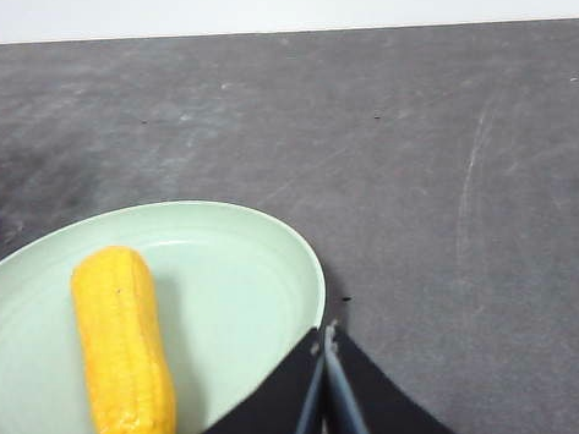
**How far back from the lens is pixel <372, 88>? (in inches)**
22.5 inches

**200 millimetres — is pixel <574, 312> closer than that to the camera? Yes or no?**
no

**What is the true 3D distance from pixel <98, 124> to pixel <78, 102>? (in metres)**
0.076 metres

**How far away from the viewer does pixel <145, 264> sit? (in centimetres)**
30.6 centimetres

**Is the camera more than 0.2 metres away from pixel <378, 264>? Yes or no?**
yes

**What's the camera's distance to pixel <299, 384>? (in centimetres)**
9.8 centimetres

